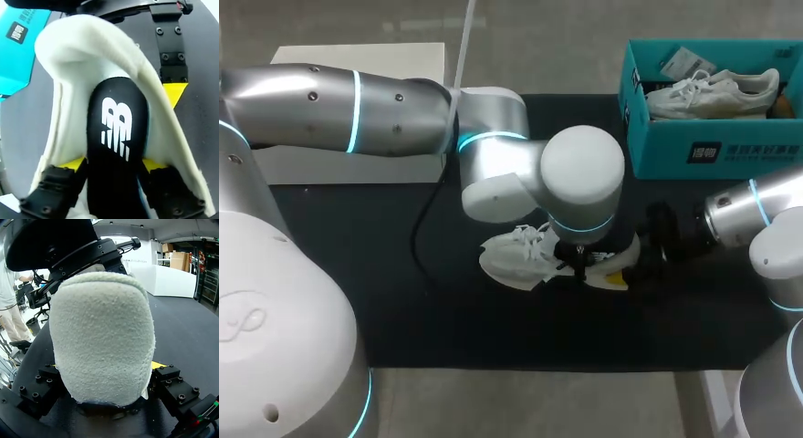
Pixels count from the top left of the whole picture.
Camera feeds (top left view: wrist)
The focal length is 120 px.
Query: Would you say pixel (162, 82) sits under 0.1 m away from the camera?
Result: yes
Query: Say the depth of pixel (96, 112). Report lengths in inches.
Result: 4.5 in
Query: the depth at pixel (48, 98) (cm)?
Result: 20.1 cm
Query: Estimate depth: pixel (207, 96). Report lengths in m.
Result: 0.107 m
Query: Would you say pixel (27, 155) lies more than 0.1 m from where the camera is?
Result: yes
